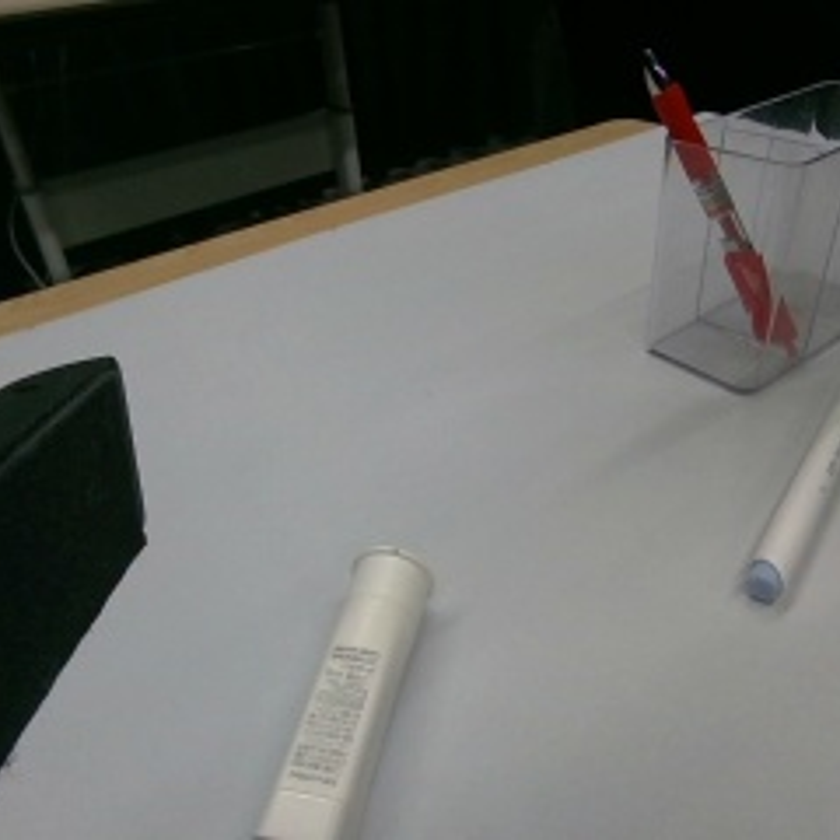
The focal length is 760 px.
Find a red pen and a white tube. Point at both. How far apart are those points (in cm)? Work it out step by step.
Red pen: at (771, 323), depth ≈ 31.6 cm
White tube: at (313, 810), depth ≈ 17.8 cm
Offset in the image plane ≈ 21.4 cm
Depth offset = 31.6 − 17.8 = 13.8 cm
Straight-line distance = √(offset in the image plane² + depth offset²) = √(21.4² + 13.8²) = 25.5 cm
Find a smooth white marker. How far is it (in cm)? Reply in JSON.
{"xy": [778, 558], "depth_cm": 24.1}
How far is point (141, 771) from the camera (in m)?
0.21
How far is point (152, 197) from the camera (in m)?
1.76
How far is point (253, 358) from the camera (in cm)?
39.3
